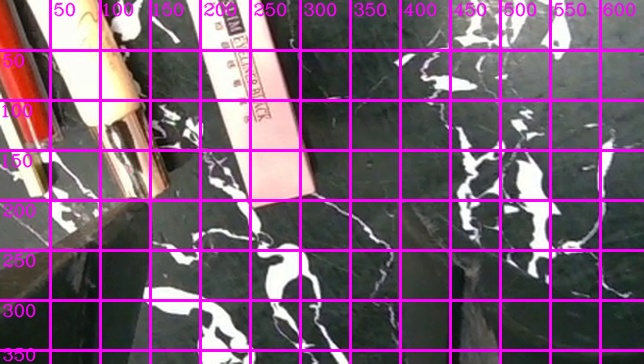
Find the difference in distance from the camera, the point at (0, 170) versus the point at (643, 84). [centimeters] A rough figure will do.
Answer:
3
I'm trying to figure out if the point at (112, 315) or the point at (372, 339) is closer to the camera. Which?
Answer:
point at (112, 315)
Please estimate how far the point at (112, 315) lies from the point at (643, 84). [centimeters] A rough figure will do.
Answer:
16
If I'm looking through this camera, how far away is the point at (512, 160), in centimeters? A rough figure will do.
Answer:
21
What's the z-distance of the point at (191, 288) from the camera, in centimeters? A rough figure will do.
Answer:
24
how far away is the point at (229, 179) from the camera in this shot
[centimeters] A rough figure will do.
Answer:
22
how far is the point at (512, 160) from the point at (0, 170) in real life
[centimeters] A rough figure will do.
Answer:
17
